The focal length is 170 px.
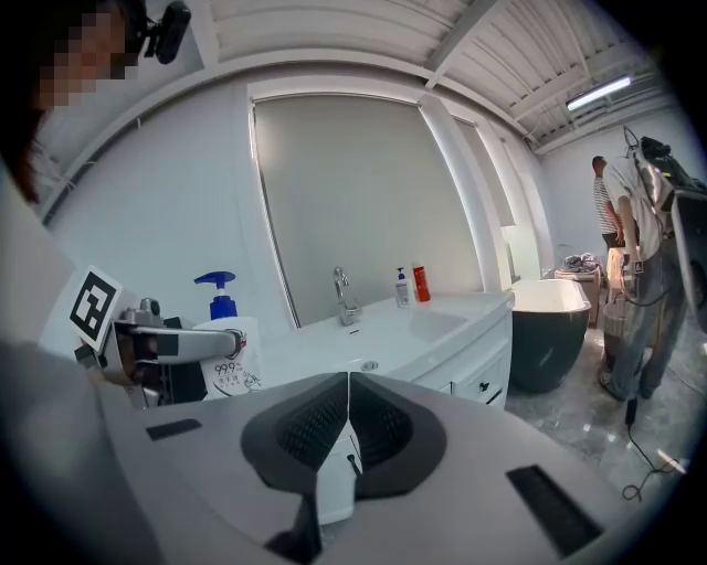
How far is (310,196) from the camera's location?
2.930ft

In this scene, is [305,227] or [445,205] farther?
[445,205]

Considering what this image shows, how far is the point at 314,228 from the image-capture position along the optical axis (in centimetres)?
90.0

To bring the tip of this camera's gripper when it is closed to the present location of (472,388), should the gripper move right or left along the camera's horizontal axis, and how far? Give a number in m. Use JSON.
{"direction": "right", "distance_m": 0.365}

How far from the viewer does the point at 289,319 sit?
2.389 feet

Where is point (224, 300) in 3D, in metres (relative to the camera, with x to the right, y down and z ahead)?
(-0.146, 0.017, 0.162)

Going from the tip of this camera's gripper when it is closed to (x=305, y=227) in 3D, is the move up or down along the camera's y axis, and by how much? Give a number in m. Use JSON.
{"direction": "up", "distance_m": 0.378}

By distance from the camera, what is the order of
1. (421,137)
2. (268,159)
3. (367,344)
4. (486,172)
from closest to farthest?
(367,344)
(268,159)
(421,137)
(486,172)

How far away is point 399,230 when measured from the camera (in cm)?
105.7

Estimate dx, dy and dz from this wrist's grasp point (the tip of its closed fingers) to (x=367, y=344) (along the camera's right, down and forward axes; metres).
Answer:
(0.055, 0.153, 0.456)

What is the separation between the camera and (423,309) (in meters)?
0.69

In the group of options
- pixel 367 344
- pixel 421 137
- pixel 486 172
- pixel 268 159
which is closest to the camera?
pixel 367 344

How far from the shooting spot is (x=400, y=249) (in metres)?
1.06

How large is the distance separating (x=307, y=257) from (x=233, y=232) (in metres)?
0.39

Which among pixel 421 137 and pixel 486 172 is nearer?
pixel 421 137

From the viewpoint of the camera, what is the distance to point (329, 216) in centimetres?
92.5

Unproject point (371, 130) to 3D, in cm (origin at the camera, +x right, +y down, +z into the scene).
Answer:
(14.1, -120.4, 101.3)

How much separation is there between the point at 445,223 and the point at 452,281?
46.9 centimetres

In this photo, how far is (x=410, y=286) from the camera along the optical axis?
77.1cm

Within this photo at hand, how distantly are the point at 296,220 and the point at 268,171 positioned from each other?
1.210ft

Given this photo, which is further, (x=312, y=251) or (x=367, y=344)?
(x=312, y=251)

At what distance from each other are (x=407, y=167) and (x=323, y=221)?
2.684ft

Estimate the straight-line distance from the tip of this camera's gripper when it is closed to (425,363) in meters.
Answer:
0.31

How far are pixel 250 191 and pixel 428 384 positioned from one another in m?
1.01

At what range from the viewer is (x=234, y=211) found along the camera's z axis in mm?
639

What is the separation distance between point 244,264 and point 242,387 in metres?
0.66

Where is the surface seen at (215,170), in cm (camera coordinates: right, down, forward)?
(-69.4, -58.4, 59.9)
